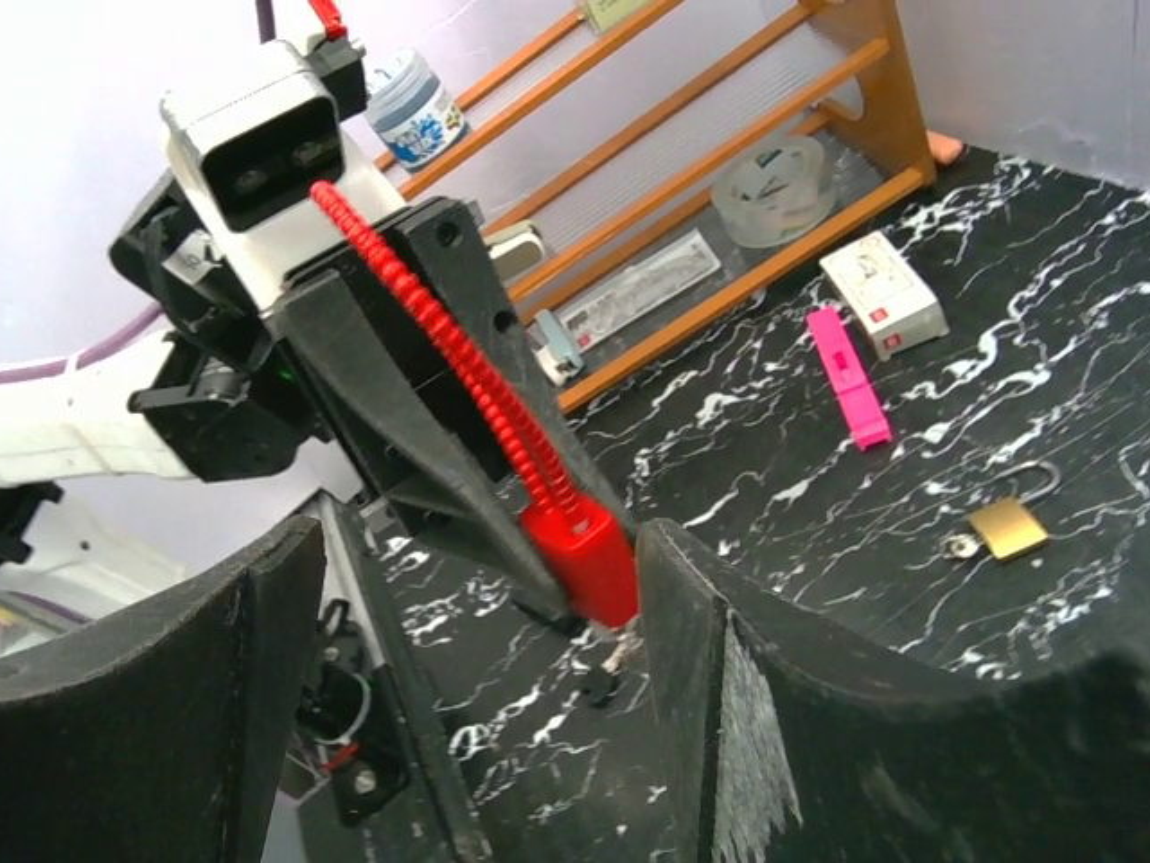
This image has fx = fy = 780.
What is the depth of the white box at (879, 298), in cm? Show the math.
Physical size: about 5.5 cm
Endpoints: (855, 314), (916, 275)
Size in pixels = sqrt((916 - 855)^2 + (314 - 275)^2) = 72 px
Distance = focal length * physical size / size in pixels = 780 * 5.5 / 72 = 59.6 cm
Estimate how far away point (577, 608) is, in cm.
22.1
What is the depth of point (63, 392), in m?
0.379
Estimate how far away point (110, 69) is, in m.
0.657
